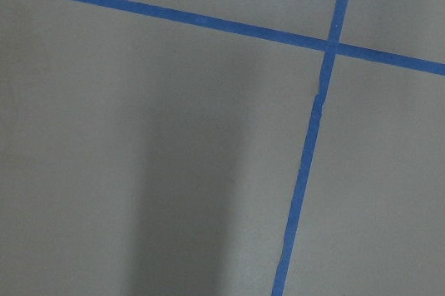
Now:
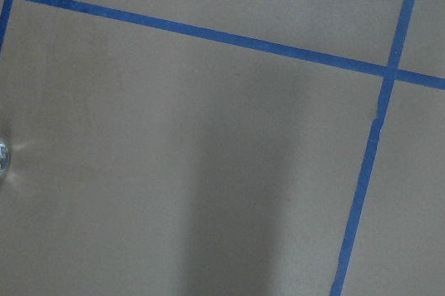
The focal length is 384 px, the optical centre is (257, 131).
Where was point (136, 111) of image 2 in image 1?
[67, 93]
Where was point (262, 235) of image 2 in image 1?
[206, 218]
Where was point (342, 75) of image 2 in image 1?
[283, 50]
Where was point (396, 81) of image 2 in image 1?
[337, 55]
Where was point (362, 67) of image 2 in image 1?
[303, 42]
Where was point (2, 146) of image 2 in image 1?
out of view
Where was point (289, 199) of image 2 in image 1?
[233, 180]
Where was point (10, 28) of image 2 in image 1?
out of view
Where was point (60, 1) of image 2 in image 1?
out of view
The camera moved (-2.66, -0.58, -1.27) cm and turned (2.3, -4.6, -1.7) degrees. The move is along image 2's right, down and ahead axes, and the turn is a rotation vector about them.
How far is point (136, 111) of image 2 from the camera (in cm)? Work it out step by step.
In image 1: (67, 93)
Lens distortion: small
Without the rotation = (67, 93) rotated by (-2.3, 4.6, 1.7) degrees = (105, 105)
Disparity in x = 105 - 136 = -31 px
Pixels from centre = 105 - 257 = -152 px
Depth = (focal length · move right - pixels from centre · move ahead) / disparity = (384 · (-2.66) - (-152) · (-1.27)) / (-31) = (-1021.44 - 193.04) / (-31) = -1214.48 / (-31) = 39.2 cm
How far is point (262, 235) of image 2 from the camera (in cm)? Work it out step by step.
In image 1: (206, 218)
Lens distortion: small
Without the rotation = (206, 218) rotated by (-2.3, 4.6, 1.7) degrees = (234, 233)
Disparity in x = 234 - 262 = -28 px
Pixels from centre = 234 - 257 = -23 px
Depth = (focal length · move right - pixels from centre · move ahead) / disparity = (384 · (-2.66) - (-23) · (-1.27)) / (-28) = (-1021.44 - 29.21) / (-28) = -1050.65 / (-28) = 37.5 cm
